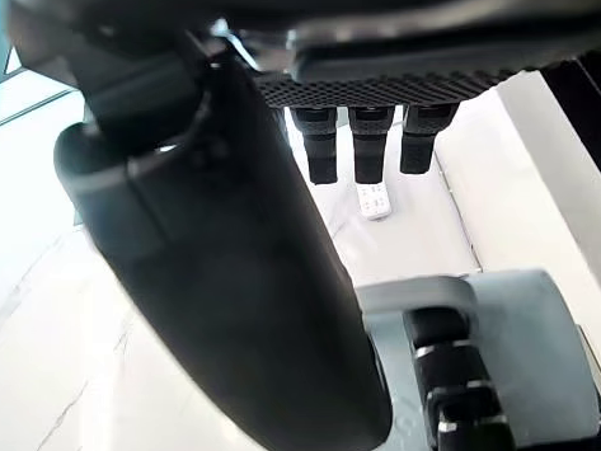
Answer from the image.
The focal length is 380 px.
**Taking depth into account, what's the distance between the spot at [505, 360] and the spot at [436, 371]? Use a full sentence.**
The estimated distance from the spot at [436, 371] to the spot at [505, 360] is 1.4 inches.

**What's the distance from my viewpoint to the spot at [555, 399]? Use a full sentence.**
Looking through the camera, the spot at [555, 399] is about 5.2 inches away.

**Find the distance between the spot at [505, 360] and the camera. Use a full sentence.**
From the viewpoint of this photo, the spot at [505, 360] is 5.5 inches away.

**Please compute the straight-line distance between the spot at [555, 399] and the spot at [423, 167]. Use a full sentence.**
Going straight from the spot at [555, 399] to the spot at [423, 167] covers 3.9 inches.

